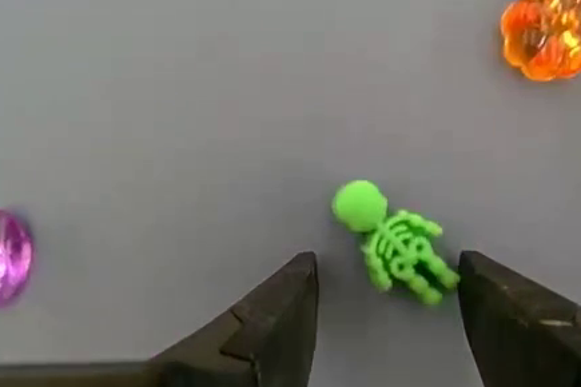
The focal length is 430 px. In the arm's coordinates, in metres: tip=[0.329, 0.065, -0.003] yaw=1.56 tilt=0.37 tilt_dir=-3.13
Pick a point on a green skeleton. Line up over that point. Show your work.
Green skeleton: pixel (401, 255)
Spot straight below the gripper: (386, 279)
Gap right in the picture ≈ 0.003 m
Gap up in the picture ≈ 0.006 m
Picture right, in the arm's axes = (cos(yaw), sin(yaw)) = (cos(1.56), sin(1.56)) = (0.011, 1.000)
Picture up, in the arm's axes = (-sin(yaw), cos(yaw)) = (-1.000, 0.011)
Move = gap right × picture right + gap up × picture up = 0.003 × (0.011, 1.000) + 0.006 × (-1.000, 0.011) = (-0.006, 0.003) m
Goal = tip + move = (0.329, 0.065) + (-0.006, 0.003) = (0.323, 0.068) m
Length of the move = √((-0.006)² + 0.003²) = 0.007 m
Lined up to begin with (within 0.02 m)? 0.007 < 0.02, so yes
